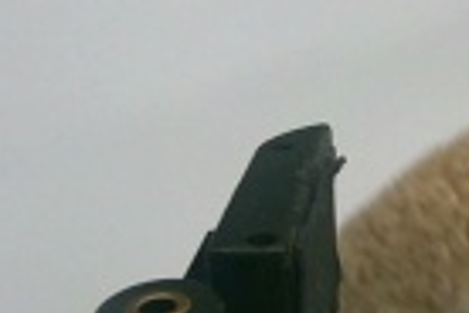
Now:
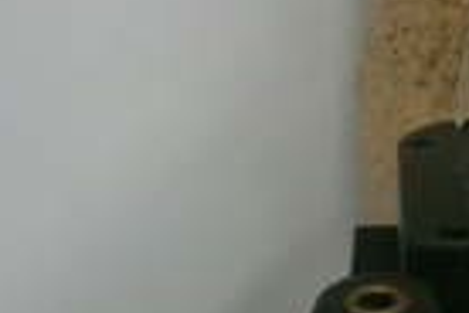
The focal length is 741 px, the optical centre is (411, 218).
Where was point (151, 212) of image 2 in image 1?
out of view
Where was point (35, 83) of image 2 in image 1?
hidden
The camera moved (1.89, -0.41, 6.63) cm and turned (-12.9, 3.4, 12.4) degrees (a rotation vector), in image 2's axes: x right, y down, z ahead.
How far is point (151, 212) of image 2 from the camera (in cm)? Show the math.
Same point in image 1: out of view, so can't triangulate
Depth by eye ≈ 16.9 cm
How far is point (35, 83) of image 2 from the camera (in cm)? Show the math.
Same point in image 1: hidden, so can't triangulate
Depth by eye ≈ 18.3 cm
